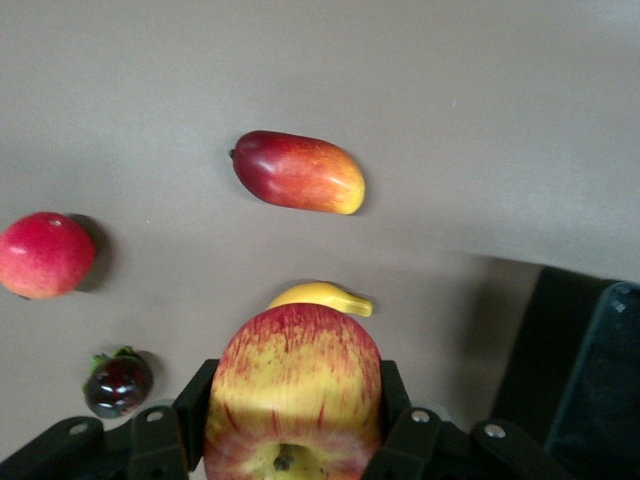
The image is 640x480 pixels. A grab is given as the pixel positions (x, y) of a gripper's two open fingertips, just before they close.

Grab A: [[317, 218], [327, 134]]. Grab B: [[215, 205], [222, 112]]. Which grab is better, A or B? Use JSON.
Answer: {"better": "A", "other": "misses"}

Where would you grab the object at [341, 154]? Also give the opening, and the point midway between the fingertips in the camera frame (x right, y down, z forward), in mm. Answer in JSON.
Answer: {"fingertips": [[289, 219], [305, 125]], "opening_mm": 84, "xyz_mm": [-23, -64, 351]}

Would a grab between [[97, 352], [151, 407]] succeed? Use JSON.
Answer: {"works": true}

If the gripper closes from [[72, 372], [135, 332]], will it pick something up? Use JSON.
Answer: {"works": false, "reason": "slips"}

